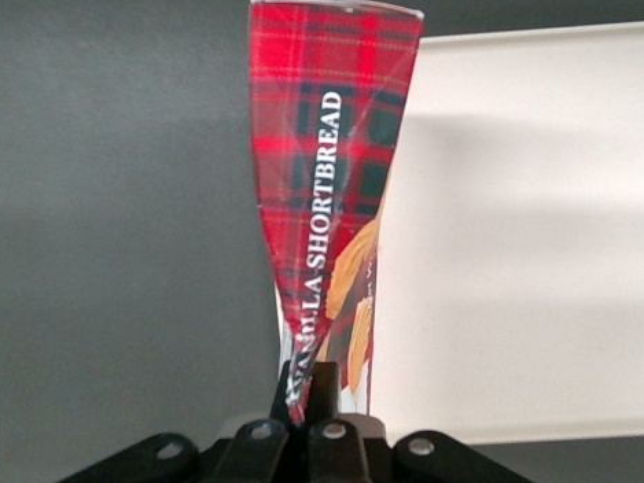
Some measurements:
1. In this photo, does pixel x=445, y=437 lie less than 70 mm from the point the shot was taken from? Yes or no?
No.
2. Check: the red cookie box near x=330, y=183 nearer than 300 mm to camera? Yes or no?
Yes.
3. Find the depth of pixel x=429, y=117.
Somewhere near 325 mm.
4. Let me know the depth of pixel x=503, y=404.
It's about 358 mm away.
